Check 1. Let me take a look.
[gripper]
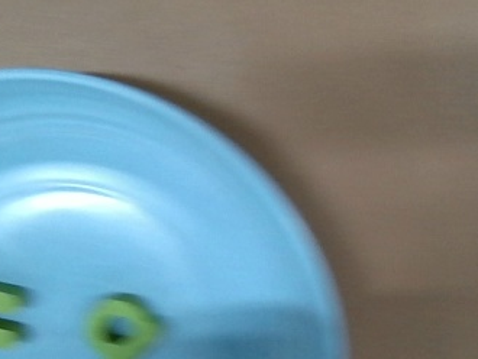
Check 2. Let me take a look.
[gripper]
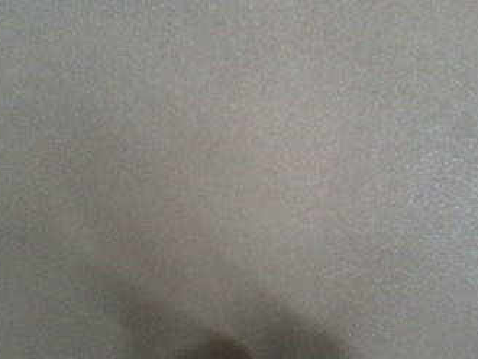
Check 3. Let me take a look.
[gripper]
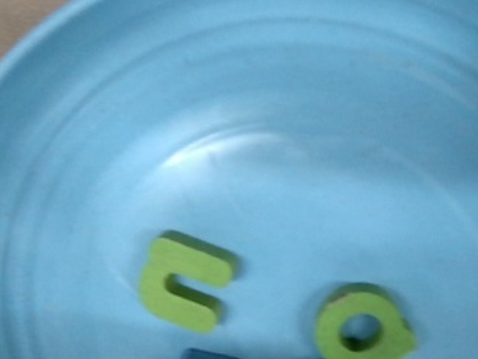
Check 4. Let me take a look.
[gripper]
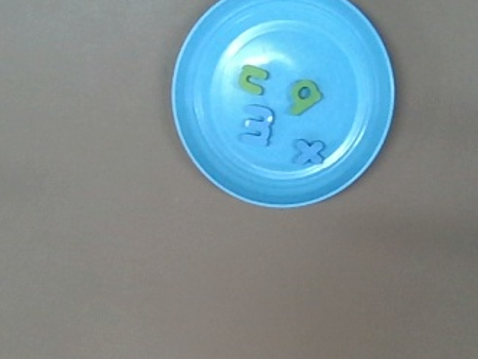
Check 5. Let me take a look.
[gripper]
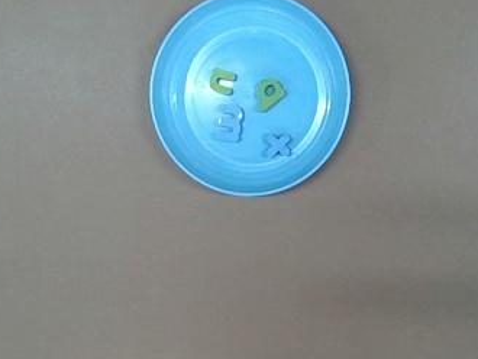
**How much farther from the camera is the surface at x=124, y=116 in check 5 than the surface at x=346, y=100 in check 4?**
8.0 centimeters

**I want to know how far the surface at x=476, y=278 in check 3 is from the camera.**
Approx. 14.5 centimeters

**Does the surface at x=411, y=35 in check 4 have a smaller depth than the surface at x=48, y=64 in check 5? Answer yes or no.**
Yes

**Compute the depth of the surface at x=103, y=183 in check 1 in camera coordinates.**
Approx. 20.0 centimeters

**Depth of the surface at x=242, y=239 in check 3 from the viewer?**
Approx. 15.4 centimeters

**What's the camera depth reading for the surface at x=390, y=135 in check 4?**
Approx. 52.9 centimeters

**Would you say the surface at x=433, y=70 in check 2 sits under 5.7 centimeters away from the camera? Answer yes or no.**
No

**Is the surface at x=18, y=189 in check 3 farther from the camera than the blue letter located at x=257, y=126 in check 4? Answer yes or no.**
No

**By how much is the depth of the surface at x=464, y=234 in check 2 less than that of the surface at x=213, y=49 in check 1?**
5.5 centimeters

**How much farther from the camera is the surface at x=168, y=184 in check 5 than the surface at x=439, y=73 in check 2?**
47.2 centimeters

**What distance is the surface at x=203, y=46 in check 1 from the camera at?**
Approx. 19.5 centimeters

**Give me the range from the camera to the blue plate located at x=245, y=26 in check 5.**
Approx. 58.2 centimeters

